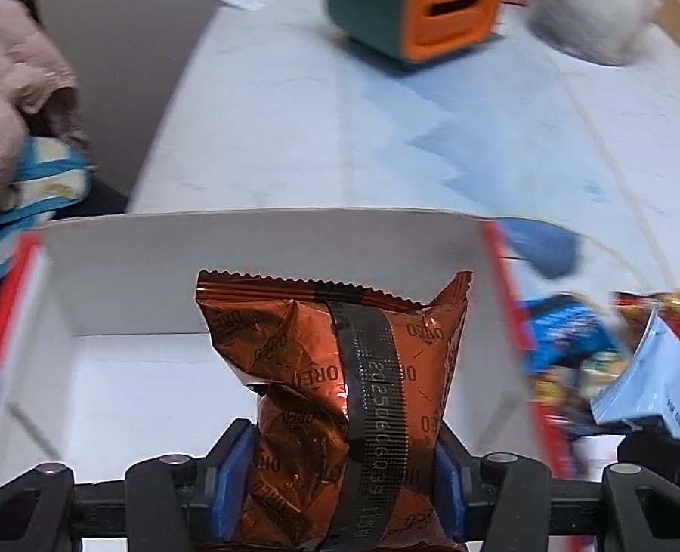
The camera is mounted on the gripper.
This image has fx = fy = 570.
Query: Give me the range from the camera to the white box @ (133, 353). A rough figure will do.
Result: That's 37 centimetres.
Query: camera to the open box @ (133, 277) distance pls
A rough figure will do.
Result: The camera is 34 centimetres from the open box @ (133, 277).
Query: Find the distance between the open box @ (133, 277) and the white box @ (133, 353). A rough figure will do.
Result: approx 6 centimetres
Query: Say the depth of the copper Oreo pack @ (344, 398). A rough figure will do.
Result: Its depth is about 12 centimetres.
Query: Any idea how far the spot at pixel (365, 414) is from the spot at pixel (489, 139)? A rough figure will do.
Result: Roughly 49 centimetres in a straight line.
